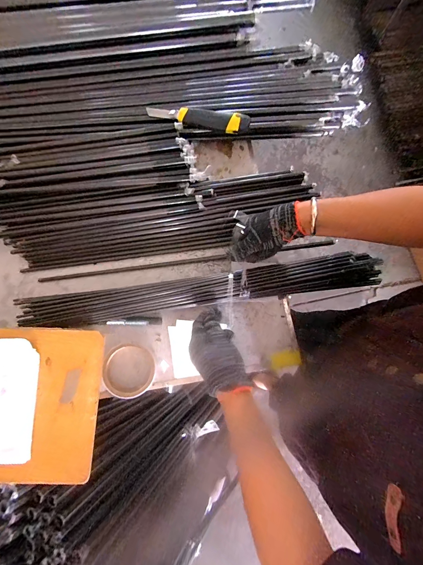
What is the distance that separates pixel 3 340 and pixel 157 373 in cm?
23.4

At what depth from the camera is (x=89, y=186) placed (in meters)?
0.492

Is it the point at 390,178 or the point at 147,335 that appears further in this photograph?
the point at 390,178

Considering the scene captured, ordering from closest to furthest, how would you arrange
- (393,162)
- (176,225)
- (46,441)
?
(46,441) < (176,225) < (393,162)

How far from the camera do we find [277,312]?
492 millimetres

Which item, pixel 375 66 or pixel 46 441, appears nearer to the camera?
pixel 46 441

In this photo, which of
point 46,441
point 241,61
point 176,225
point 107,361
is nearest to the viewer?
point 46,441

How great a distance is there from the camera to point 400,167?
4.309 ft

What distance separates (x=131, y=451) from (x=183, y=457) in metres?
0.170

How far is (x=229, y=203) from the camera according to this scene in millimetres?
501

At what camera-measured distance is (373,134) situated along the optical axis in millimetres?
1392

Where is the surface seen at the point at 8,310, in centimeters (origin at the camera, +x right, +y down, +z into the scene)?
(-37.5, 5.2, 47.7)

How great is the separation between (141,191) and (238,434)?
0.439m

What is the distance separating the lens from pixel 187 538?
25.51 inches

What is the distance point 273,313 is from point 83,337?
0.324 meters

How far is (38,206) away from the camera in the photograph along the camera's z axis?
1.610ft

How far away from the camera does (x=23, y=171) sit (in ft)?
1.595

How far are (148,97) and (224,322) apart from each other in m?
0.481

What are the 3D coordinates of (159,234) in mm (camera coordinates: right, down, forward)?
(-102, -94, 508)

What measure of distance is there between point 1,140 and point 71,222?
23.3cm

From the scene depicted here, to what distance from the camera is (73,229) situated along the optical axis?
1.632 ft

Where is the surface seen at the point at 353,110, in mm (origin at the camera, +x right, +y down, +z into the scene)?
(296, -358, 539)

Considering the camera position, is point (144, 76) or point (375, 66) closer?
point (144, 76)
